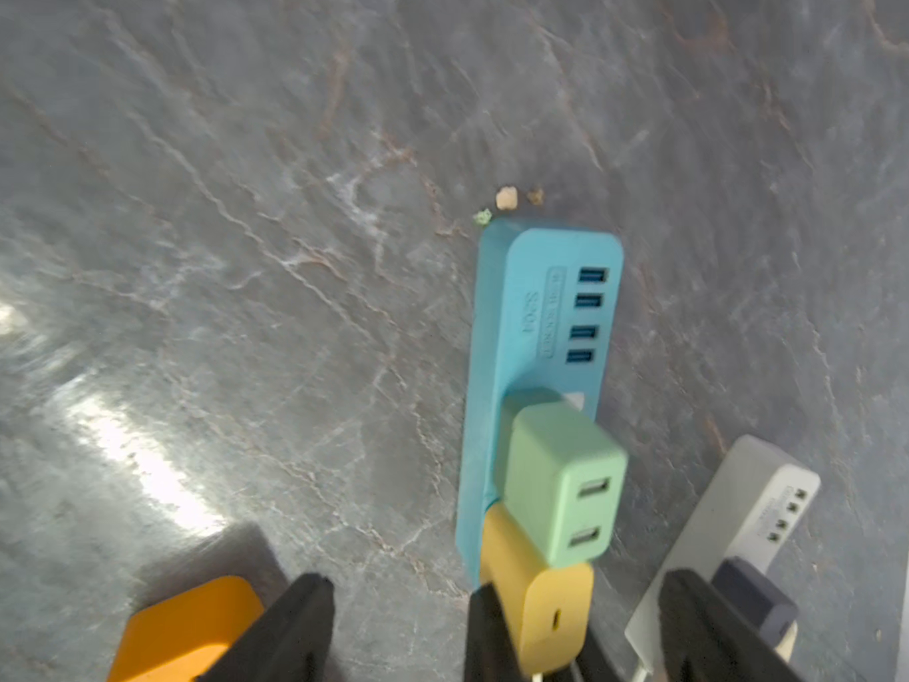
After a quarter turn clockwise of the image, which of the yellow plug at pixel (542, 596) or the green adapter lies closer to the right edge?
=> the green adapter
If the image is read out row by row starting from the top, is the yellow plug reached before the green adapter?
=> no
